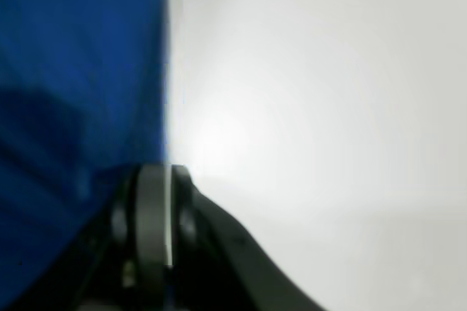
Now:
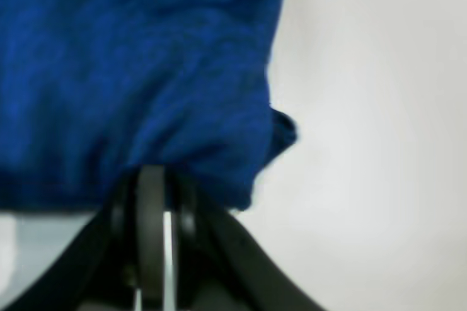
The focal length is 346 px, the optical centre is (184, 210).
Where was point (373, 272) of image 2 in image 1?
out of view
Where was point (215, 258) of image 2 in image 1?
on the gripper
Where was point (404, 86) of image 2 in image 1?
[389, 186]
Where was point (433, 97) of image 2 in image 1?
[412, 202]
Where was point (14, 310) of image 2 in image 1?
on the gripper
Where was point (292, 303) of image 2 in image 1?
on the gripper
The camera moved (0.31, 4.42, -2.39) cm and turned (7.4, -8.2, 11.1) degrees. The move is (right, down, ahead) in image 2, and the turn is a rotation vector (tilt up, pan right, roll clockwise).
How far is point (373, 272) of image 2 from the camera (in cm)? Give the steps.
In image 1: out of view, so can't triangulate
Estimated depth ≈ 16.1 cm
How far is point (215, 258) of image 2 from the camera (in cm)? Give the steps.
In image 1: it moves with the camera, so can't triangulate
Estimated depth ≈ 8.1 cm
